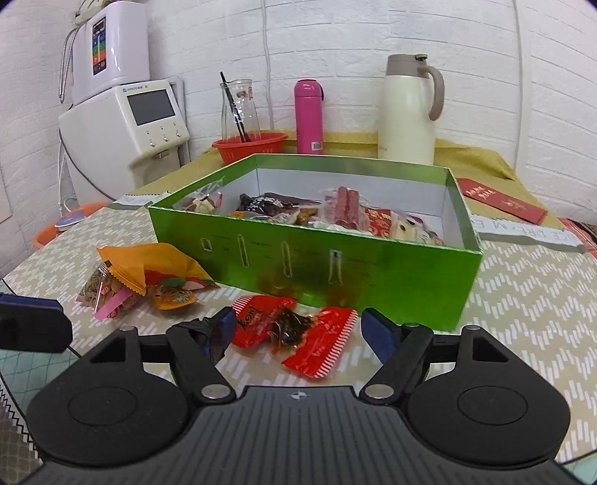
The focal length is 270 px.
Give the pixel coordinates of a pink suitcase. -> This image doesn't seem to have a pink suitcase in it.
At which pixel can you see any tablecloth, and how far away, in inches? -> <522, 299>, 7.4 inches
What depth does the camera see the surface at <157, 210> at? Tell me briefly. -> Around 9.0 inches.
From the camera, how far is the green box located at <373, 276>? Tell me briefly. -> Roughly 6.9 inches from the viewpoint.
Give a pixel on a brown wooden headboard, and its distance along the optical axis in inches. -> There isn't a brown wooden headboard in this view.
